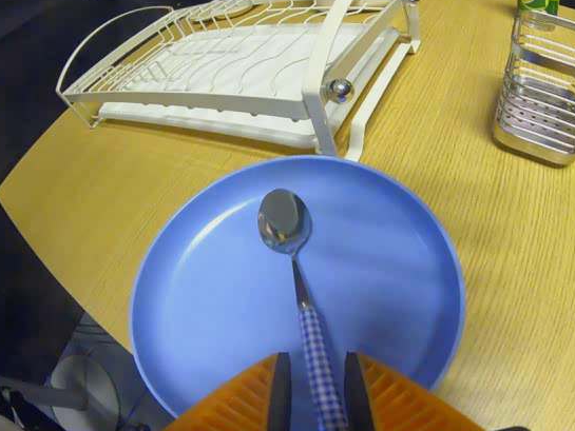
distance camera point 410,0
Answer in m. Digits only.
0.264
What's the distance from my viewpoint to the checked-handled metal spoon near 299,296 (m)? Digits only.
0.184
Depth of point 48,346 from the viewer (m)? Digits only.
1.016
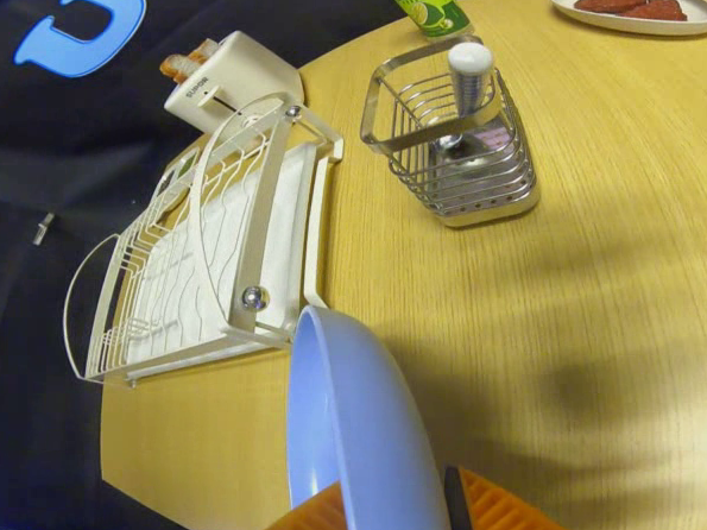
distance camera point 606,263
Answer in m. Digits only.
0.175
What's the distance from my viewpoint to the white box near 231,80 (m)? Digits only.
0.407
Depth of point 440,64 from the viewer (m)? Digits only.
0.371
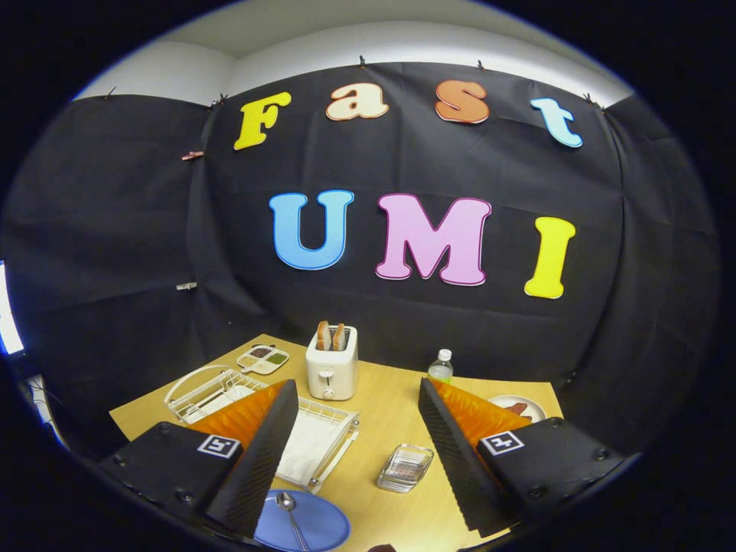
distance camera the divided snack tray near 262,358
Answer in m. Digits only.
0.738
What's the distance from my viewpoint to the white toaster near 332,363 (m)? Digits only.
0.555
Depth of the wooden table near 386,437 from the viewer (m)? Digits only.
0.457
